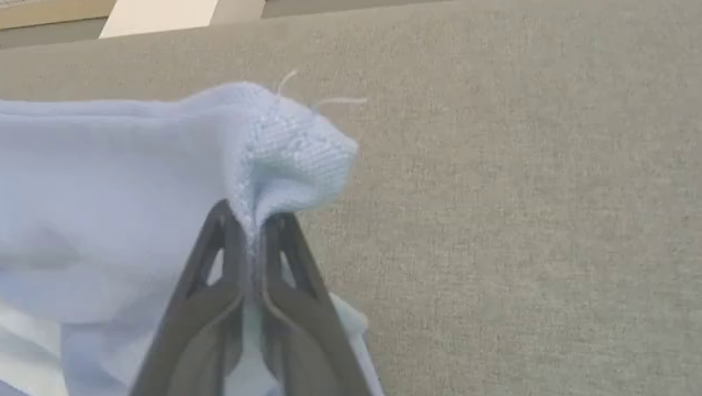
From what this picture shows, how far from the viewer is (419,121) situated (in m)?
0.36

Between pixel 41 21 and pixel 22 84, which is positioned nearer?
pixel 22 84

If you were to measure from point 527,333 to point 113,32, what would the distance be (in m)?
0.77

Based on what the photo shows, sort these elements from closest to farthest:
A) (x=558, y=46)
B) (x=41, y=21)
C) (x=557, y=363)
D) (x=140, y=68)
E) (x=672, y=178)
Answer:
(x=557, y=363), (x=672, y=178), (x=558, y=46), (x=140, y=68), (x=41, y=21)

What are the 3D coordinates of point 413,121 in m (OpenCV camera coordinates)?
(0.039, -0.050, 0.365)

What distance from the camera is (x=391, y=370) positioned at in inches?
11.51

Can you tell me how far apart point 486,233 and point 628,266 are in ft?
0.22

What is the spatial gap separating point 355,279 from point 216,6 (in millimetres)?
617

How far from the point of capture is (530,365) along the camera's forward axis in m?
0.28

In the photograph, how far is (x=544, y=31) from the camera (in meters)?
0.39

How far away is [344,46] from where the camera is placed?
1.356 ft

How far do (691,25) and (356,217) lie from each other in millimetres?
238

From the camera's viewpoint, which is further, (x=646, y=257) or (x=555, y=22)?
(x=555, y=22)

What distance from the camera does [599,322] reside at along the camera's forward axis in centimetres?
29.0

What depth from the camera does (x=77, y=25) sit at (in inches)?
41.72

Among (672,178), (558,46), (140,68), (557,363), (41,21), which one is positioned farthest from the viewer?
(41,21)

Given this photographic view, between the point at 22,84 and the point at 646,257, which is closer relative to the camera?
the point at 646,257

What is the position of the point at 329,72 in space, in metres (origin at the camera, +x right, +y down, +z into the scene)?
(-0.016, -0.093, 0.401)

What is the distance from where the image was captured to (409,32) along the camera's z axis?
0.41 m

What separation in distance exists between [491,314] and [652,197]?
0.341ft

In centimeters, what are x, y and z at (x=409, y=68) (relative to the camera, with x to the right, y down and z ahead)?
(4.0, -9.0, 39.0)

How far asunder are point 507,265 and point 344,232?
0.289 feet

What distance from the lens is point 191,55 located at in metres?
0.44
